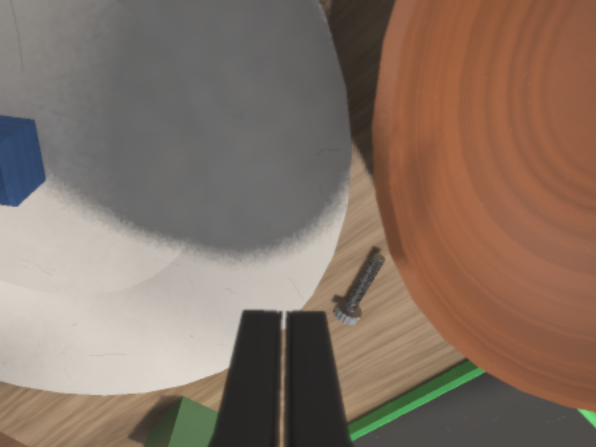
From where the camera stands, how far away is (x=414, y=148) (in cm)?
10.7

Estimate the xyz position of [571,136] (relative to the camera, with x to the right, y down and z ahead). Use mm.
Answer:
(74, -23, 132)

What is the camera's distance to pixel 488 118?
0.412 ft

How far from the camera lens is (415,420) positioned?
0.191 metres

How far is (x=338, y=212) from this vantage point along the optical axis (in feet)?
0.446

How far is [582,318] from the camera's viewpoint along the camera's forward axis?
137mm

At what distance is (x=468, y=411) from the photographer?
0.613 feet

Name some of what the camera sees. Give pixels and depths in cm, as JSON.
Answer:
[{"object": "bolt", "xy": [350, 306], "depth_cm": 16.4}, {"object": "phone", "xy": [462, 443], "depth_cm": 19.8}, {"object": "bowl", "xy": [591, 142], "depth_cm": 13.3}, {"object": "plate", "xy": [124, 100], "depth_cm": 13.3}]

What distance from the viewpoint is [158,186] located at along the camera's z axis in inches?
5.76

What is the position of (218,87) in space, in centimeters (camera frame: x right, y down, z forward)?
(-2.1, -3.5, 12.6)

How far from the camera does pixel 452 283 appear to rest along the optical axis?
12.0 cm
